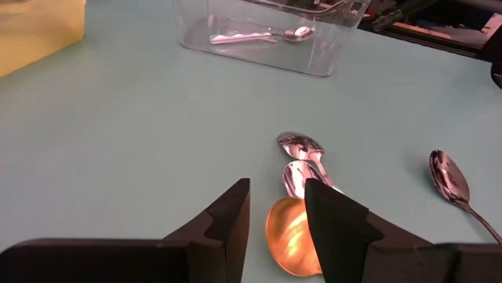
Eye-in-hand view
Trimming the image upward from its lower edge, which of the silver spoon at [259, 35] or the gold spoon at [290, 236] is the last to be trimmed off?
the silver spoon
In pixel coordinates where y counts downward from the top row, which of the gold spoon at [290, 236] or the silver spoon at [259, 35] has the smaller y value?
the silver spoon
